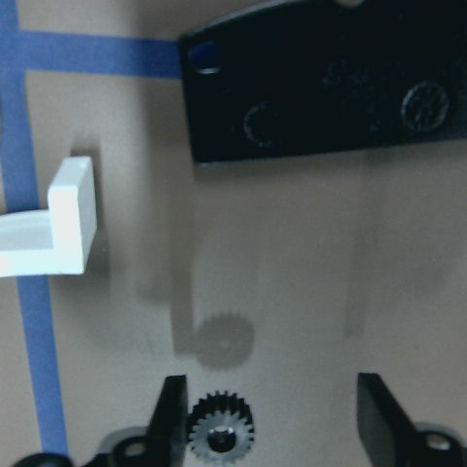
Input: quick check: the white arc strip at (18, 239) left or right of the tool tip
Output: For the white arc strip at (18, 239), it's left.
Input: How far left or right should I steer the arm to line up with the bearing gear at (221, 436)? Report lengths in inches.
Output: Something like 0.7 inches to the left.
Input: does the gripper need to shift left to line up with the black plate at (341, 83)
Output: No.
